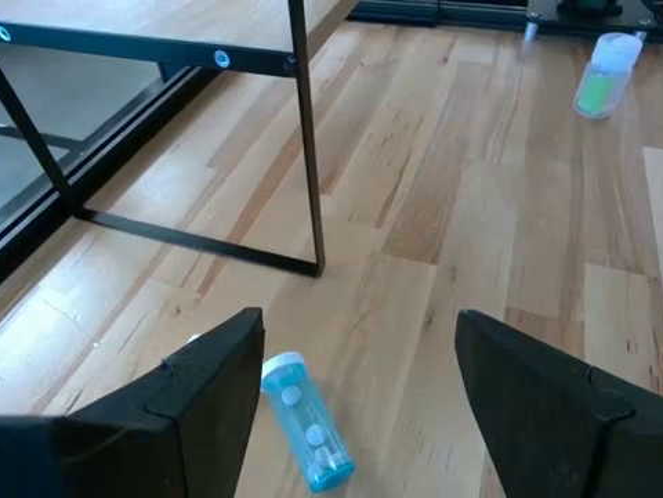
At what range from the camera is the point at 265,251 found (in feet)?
0.983

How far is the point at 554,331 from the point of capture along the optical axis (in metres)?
0.249

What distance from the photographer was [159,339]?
0.846 ft

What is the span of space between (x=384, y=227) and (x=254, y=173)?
0.118 metres

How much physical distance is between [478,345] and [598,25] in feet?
1.686

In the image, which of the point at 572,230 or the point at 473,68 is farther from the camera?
the point at 473,68

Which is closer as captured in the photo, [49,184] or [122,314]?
[122,314]

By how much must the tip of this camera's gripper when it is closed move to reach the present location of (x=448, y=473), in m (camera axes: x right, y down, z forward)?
(0.044, 0.083, 0.093)

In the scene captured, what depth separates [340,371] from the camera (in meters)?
0.240

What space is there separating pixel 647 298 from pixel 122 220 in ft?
1.140

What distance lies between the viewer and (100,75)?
2313 millimetres

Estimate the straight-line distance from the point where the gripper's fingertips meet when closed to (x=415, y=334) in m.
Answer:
0.150

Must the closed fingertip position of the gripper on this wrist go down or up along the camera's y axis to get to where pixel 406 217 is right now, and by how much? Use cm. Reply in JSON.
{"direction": "up", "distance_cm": 4.2}

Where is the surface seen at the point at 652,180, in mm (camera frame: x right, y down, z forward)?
(236, -50, 328)

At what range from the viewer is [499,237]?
0.978 ft

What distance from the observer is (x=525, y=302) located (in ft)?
0.863

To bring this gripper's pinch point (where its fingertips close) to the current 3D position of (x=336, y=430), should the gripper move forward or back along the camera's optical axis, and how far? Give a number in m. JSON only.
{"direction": "forward", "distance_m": 0.099}

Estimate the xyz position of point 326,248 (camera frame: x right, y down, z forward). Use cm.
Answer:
(-0.3, 0.0, 29.9)

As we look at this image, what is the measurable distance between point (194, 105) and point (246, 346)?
1.301 ft

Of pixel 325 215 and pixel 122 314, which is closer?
pixel 122 314

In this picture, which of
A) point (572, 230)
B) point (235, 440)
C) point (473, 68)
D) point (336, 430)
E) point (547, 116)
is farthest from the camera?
point (473, 68)

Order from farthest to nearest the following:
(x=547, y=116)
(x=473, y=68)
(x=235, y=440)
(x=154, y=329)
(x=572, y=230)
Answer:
(x=473, y=68)
(x=547, y=116)
(x=572, y=230)
(x=154, y=329)
(x=235, y=440)

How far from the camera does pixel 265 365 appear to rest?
0.222 m

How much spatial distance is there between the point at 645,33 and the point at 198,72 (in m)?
0.455

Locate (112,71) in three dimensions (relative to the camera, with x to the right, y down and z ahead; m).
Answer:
(-1.147, -0.930, 2.329)

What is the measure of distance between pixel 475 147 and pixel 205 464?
34.8cm

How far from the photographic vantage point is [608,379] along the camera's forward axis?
0.071 metres
